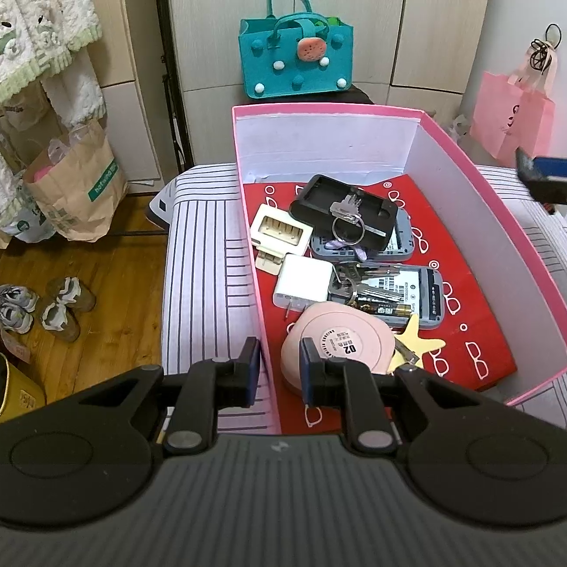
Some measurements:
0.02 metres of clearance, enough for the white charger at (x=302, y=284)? nope
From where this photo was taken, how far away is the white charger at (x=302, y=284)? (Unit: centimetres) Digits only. 26
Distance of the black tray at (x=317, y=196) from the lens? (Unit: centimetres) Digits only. 29
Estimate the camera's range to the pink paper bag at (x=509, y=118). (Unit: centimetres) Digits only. 73
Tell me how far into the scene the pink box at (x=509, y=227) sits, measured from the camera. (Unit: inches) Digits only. 8
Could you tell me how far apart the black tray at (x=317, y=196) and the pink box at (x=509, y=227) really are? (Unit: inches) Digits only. 7
